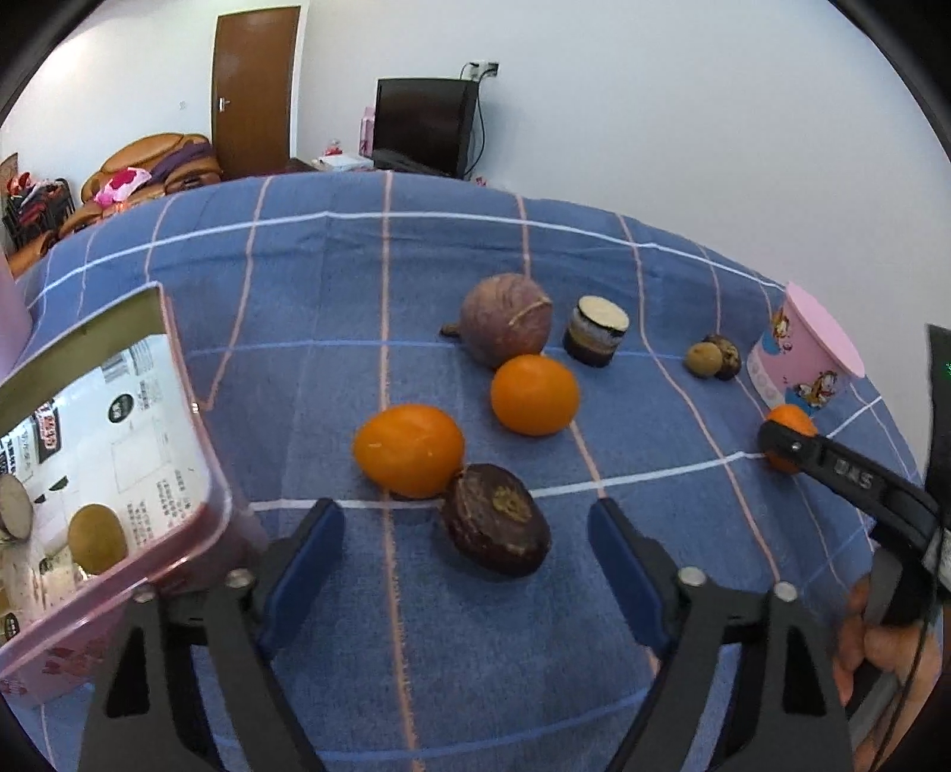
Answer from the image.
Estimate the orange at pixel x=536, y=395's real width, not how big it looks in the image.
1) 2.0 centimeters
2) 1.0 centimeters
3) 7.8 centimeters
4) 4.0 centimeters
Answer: 4
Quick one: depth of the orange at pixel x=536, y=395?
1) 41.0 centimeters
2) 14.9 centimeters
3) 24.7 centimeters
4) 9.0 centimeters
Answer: 2
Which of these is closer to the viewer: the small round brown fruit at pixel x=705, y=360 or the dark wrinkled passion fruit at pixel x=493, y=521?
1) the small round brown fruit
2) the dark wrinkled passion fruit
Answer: 2
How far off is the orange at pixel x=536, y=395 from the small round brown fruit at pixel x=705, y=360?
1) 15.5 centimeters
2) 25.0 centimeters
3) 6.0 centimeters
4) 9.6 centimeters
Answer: 1
